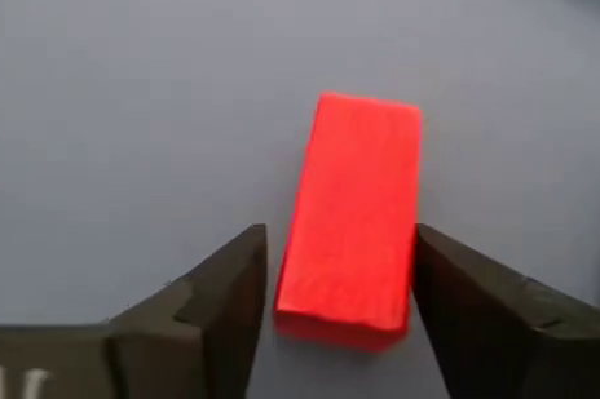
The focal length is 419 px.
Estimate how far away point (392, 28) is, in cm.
17.9
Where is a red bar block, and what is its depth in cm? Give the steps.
Location: (349, 212)
Edges: (337, 344), (372, 98)
Span in pixels = sqrt((372 - 337)**2 + (344 - 98)**2) = 248 px
True span ~ 6.3 cm
Depth = focal length * true span / span in pixels = 419 * 6.3 / 248 = 10.6 cm
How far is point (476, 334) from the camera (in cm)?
7.3
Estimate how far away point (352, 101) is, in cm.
11.4
